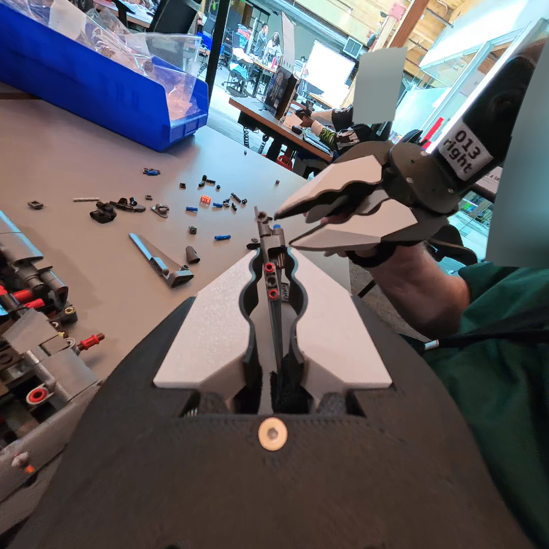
As the crow flies, the blue bin at pixel (104,83) to the grey wing panel at pixel (160,261) is 33 centimetres.
As the crow flies, the thin dark grey lego sub-assembly at pixel (272,282) to point (332,70) is 615 centimetres.
As the crow flies, point (344,60) to point (377,21) is 136 centimetres.
As the crow flies, point (278,174) to point (228,8) is 116 centimetres.
